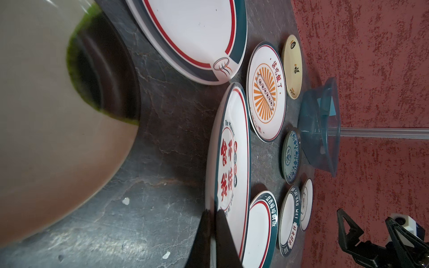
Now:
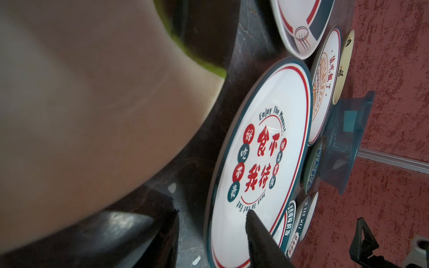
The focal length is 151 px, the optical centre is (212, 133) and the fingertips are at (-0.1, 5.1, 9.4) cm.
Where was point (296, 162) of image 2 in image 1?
[246, 159]
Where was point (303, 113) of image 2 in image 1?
[243, 118]
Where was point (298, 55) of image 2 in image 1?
[215, 83]
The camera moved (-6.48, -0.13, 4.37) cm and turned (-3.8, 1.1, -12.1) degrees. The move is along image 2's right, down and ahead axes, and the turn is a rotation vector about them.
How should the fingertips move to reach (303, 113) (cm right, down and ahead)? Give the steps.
Same point in image 1: (243, 118)
Lens distortion: small
Without the rotation = (243, 118) rotated by (3.8, -1.1, 12.1) degrees = (244, 115)
Disparity in x = 244 - 303 = -59 px
Pixels from centre = 244 - 212 = 32 px
Depth = (focal length * move right - pixels from centre * move ahead) / disparity = (151 * (-6.48) - 32 * 4.37) / (-59) = (-978.48 - 139.84) / (-59) = -1118.32 / (-59) = 19.0 cm
Right of the camera: about 11.4 cm
Down from the camera: about -2.3 cm
Offset = (right, down, depth) - fingertips = (11.4, -2.3, 19.0) - (-0.1, 5.1, 9.4) = (11.5, -7.4, 9.6) cm
Would the fingertips close on that exact spot? no
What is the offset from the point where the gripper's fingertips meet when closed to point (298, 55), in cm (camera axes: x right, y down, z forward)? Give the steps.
Same point in image 1: (215, 83)
Lens distortion: small
Without the rotation = (215, 83) rotated by (3.8, -1.1, 12.1) degrees = (224, 73)
Disparity in x = 224 - 298 = -74 px
Pixels from centre = 224 - 212 = 12 px
Depth = (focal length * move right - pixels from centre * move ahead) / disparity = (151 * (-6.48) - 12 * 4.37) / (-74) = (-978.48 - 52.44) / (-74) = -1030.92 / (-74) = 13.9 cm
Right of the camera: about 7.9 cm
Down from the camera: about -6.7 cm
Offset = (right, down, depth) - fingertips = (7.9, -6.7, 13.9) - (-0.1, 5.1, 9.4) = (8.0, -11.8, 4.5) cm
Would the fingertips close on that exact spot? no
